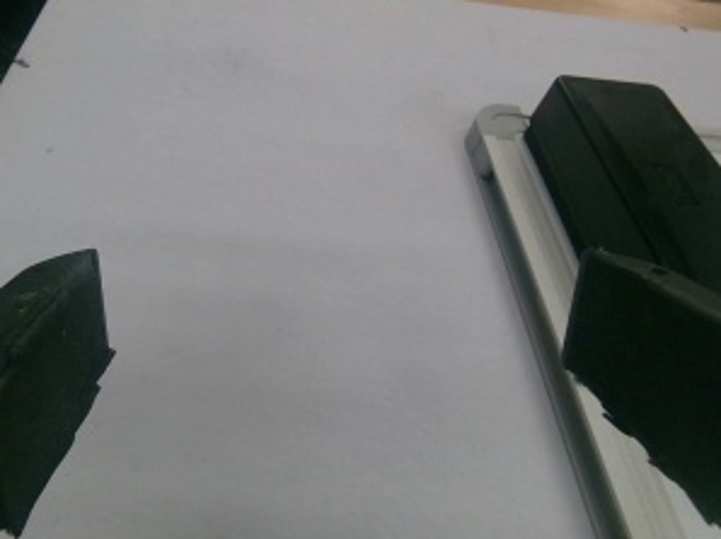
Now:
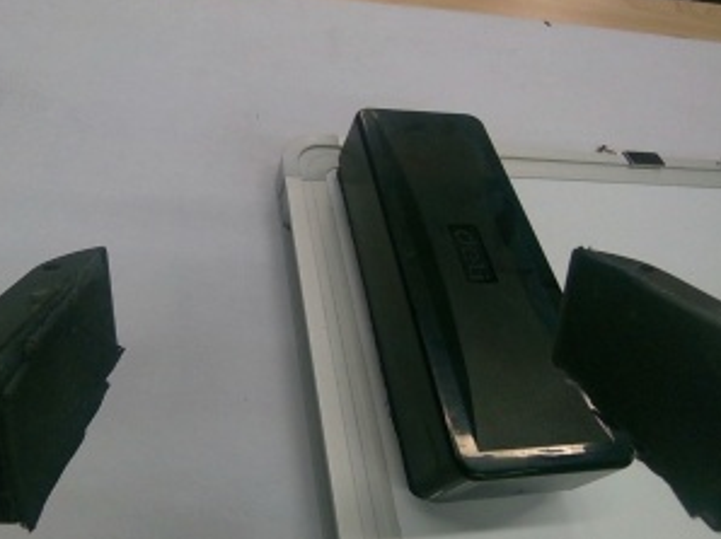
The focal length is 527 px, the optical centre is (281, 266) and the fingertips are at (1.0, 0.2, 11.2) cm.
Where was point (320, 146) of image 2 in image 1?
[506, 113]
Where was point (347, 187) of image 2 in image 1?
[542, 140]
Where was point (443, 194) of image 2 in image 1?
[642, 140]
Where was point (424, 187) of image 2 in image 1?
[624, 134]
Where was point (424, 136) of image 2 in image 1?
[617, 97]
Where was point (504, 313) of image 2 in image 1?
[715, 228]
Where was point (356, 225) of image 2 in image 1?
[556, 169]
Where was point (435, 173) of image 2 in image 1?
[631, 125]
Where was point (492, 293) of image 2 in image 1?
[700, 213]
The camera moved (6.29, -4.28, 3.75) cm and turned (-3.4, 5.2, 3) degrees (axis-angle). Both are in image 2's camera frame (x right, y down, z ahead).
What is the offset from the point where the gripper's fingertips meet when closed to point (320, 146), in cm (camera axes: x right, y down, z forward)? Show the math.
Same point in image 1: (506, 113)
Lens distortion: small
Without the rotation = (506, 113) rotated by (3.4, -5.2, -3) degrees = (446, 74)
Disparity in x = 446 − 320 = 126 px
Pixels from centre = 446 − 281 = 165 px
Depth = (focal length × move right − pixels from centre × move ahead) ÷ disparity = (527 × 6.29 − 165 × 3.75) ÷ 126 = (3314.83 − 618.75) ÷ 126 = 2696.08 ÷ 126 = 21.4 cm
Right of the camera = (x − centre x) × depth ÷ focal length = (320 − 281) × 21.4 ÷ 527 = 1.6 cm
Down from the camera = (y − centre y) × depth ÷ focal length = (146 − 266) × 21.4 ÷ 527 = -4.9 cm
From the fingertips = (right, down, depth) − fingertips = (1.6, -4.9, 21.4) − (1.0, 0.2, 11.2) = (0.6, -5.1, 10.2) cm
If I closed now, would that point be between the fingertips? no
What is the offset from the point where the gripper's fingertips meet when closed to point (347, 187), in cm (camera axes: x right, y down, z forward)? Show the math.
Same point in image 1: (542, 140)
Lens distortion: small
Without the rotation = (542, 140) rotated by (3.4, -5.2, -3) degrees = (481, 100)
Disparity in x = 481 − 347 = 134 px
Pixels from centre = 481 − 281 = 200 px
Depth = (focal length × move right − pixels from centre × move ahead) ÷ disparity = (527 × 6.29 − 200 × 3.75) ÷ 134 = (3314.83 − 750) ÷ 134 = 2564.83 ÷ 134 = 19.1 cm
Right of the camera = (x − centre x) × depth ÷ focal length = (347 − 281) × 19.1 ÷ 527 = 2.4 cm
Down from the camera = (y − centre y) × depth ÷ focal length = (187 − 266) × 19.1 ÷ 527 = -2.9 cm
From the fingertips = (right, down, depth) − fingertips = (2.4, -2.9, 19.1) − (1.0, 0.2, 11.2) = (1.4, -3.1, 7.9) cm
If I closed now, would that point be between the fingertips? no
